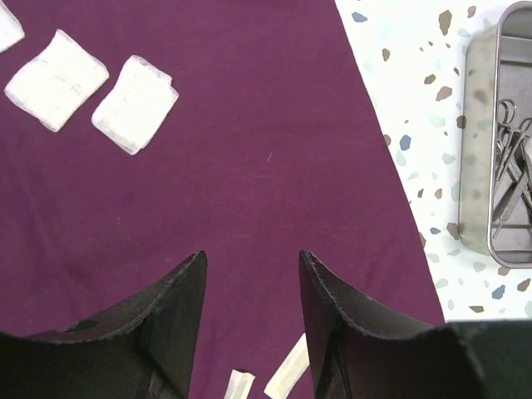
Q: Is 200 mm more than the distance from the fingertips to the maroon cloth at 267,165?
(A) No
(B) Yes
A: B
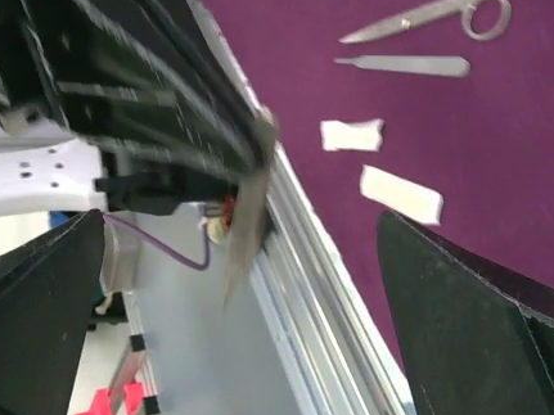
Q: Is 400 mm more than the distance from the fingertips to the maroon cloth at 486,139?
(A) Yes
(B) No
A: A
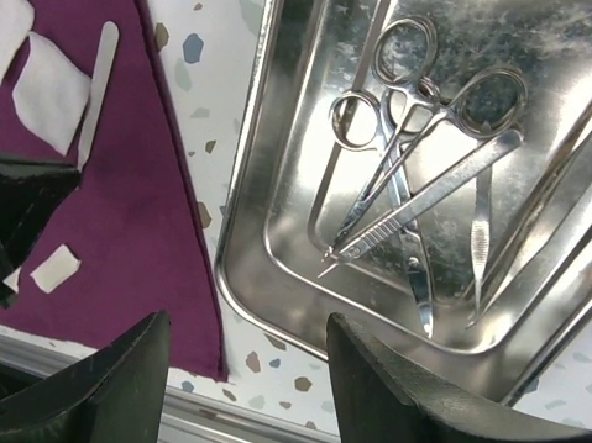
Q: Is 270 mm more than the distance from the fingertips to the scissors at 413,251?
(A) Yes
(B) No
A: A
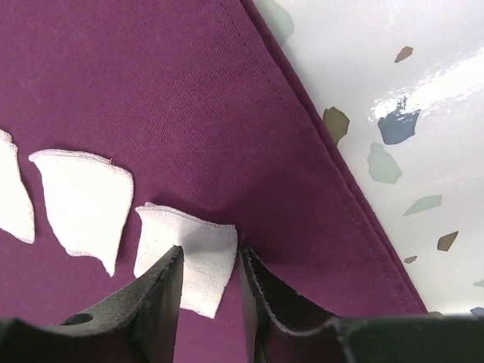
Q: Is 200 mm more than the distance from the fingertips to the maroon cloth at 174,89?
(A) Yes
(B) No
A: A
